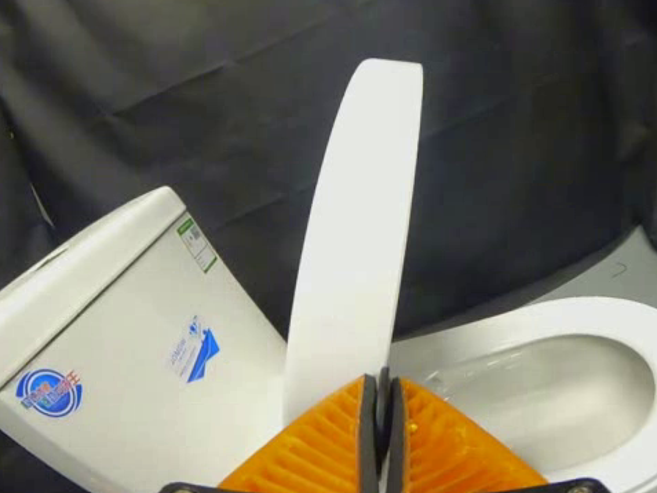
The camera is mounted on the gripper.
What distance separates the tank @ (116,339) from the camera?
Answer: 0.338 meters
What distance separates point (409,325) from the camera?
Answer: 1.172 meters
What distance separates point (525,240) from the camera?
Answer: 1.067 meters
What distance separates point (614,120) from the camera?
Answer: 0.952 meters
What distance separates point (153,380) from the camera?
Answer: 0.353 meters
